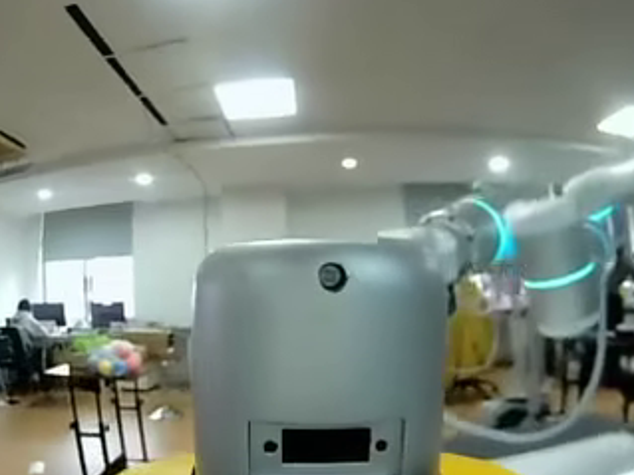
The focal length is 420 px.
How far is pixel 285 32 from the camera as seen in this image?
7.924ft

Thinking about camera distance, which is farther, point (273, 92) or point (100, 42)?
point (273, 92)

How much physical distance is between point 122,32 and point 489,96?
2863 millimetres

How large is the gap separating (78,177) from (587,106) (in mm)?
5236

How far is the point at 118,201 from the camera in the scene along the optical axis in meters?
4.90

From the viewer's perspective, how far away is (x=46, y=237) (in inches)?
188.12

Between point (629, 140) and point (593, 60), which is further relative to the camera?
point (629, 140)

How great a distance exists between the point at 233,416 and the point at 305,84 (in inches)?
128.05

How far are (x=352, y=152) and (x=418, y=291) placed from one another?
14.361ft

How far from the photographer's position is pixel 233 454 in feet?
0.22

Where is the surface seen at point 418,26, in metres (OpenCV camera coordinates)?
(0.628, -1.348, 2.381)

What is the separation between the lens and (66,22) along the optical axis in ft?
6.15

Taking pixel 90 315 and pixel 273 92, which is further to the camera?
pixel 90 315

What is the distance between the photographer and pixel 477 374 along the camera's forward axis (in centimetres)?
360.6

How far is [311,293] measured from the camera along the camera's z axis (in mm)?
69

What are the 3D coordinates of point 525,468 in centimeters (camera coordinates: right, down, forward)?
(30.6, 33.0, 49.2)

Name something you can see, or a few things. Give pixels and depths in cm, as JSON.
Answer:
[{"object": "probe", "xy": [318, 362], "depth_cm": 6.7}]

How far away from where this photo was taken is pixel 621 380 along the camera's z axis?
181.8 cm
